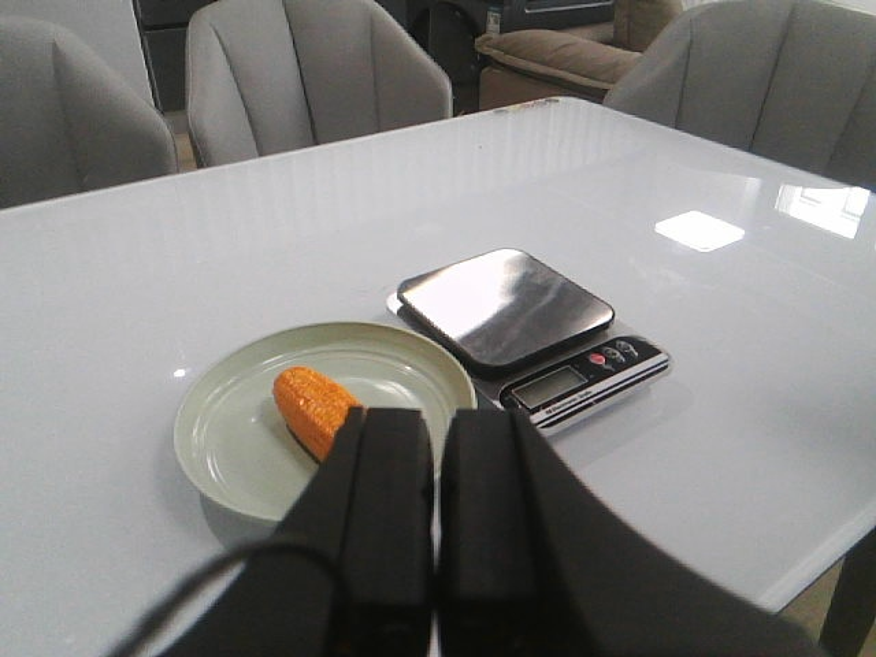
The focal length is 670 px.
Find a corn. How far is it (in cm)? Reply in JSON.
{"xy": [315, 404], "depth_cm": 42.7}
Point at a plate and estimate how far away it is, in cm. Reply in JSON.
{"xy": [238, 452], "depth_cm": 43.9}
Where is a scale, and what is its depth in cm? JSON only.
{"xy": [542, 348], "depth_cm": 49.2}
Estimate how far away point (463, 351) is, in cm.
48.8
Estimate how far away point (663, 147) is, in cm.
96.5
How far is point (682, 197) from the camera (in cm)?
81.6
